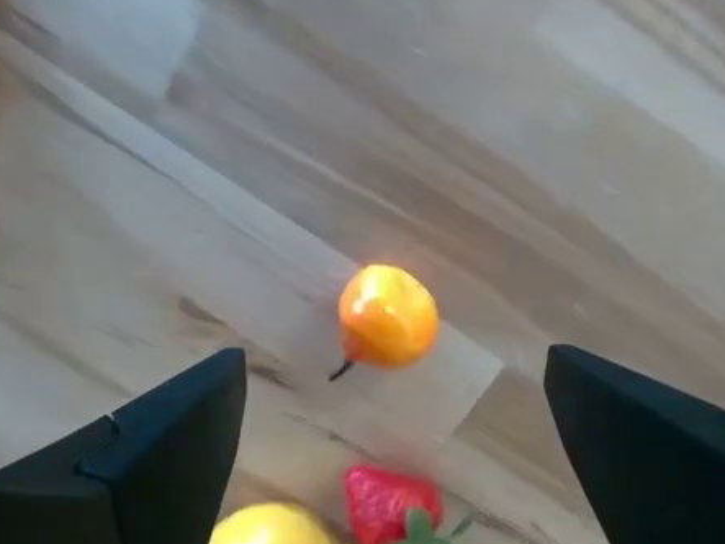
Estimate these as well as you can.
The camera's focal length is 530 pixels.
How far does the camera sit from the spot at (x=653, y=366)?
0.173 meters

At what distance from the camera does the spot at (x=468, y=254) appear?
0.172 meters

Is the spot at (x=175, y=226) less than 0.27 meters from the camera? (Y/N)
Y

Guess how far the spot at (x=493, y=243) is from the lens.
0.171 meters

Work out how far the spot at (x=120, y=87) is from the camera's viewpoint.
0.174 meters

